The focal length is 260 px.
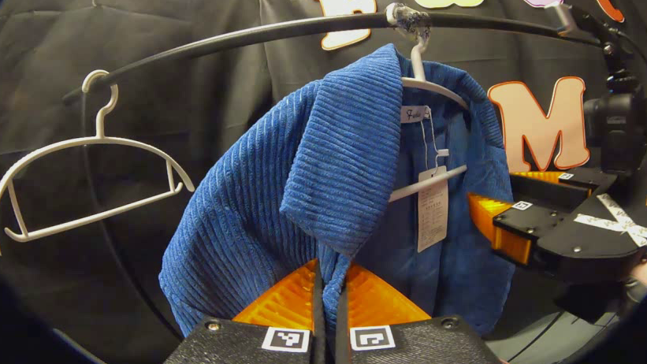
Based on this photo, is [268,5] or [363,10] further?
[268,5]

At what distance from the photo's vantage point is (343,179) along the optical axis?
0.338ft

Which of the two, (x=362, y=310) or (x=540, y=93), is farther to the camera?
(x=540, y=93)

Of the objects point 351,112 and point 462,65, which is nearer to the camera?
point 351,112

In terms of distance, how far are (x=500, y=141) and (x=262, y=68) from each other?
0.78 m

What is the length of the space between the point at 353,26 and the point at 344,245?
19.1 cm

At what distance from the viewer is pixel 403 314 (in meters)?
0.09

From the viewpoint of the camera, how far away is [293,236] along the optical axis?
0.430ft

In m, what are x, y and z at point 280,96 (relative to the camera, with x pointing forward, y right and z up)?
(0.791, -0.149, 0.322)

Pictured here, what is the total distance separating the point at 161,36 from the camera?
0.45 metres

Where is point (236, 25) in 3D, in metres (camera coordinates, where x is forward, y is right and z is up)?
(0.673, -0.311, 0.596)

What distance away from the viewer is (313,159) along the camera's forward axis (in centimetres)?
10.2

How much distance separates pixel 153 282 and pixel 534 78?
1.12 m

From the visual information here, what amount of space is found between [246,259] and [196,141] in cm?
59.2

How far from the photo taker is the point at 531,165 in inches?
19.21

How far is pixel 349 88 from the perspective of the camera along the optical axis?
0.11 meters

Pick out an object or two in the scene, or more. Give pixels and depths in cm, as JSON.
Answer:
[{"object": "blue ribbed garment", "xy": [268, 206], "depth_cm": 12.1}, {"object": "black rail", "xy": [268, 31], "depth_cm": 17.3}]

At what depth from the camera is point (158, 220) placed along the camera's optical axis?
19.78 inches
